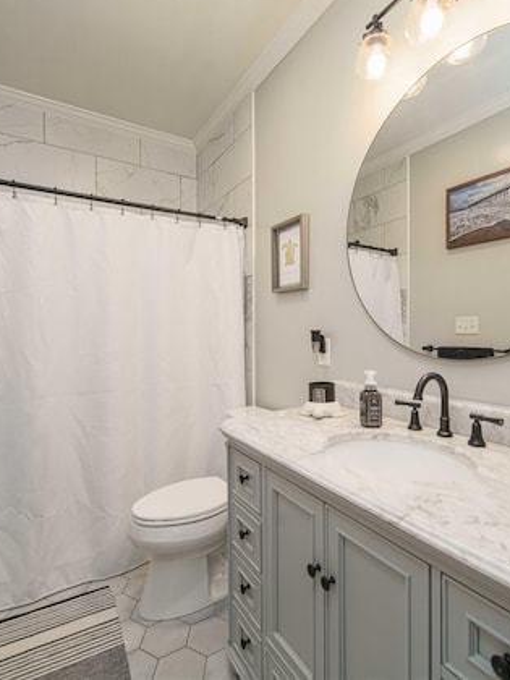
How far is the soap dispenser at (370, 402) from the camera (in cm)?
118.8
